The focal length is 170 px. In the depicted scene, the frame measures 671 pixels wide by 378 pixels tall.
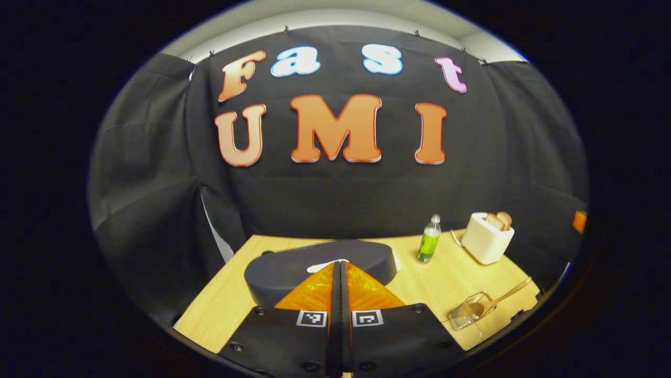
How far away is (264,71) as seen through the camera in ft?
1.806

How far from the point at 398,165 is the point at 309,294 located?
2.199 feet

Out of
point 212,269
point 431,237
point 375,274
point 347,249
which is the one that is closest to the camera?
point 375,274

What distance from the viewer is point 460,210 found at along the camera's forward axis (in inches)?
27.41

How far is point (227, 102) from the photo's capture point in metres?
0.609

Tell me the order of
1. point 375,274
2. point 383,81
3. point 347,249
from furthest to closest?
1. point 383,81
2. point 347,249
3. point 375,274

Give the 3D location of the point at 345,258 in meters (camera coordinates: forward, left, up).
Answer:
(0.230, -0.014, -0.113)

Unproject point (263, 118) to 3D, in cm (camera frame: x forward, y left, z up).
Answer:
(63.0, 32.3, 36.9)

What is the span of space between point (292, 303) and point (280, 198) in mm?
720

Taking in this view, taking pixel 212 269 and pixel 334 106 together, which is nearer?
pixel 334 106

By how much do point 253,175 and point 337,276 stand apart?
0.757 meters

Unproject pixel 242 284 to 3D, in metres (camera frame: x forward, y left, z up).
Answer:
(0.416, 0.315, -0.354)

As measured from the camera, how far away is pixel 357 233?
0.774m

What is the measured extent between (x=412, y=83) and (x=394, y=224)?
0.759m

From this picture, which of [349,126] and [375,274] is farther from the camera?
[349,126]

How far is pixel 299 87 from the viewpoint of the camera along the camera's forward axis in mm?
577

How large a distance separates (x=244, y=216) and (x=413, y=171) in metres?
0.961

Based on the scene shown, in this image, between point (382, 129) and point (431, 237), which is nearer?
point (431, 237)

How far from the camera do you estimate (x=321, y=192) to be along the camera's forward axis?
721 mm

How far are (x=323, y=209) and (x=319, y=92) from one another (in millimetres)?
583

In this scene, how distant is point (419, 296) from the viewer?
347 millimetres

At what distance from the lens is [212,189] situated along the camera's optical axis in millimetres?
816

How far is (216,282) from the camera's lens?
0.389m
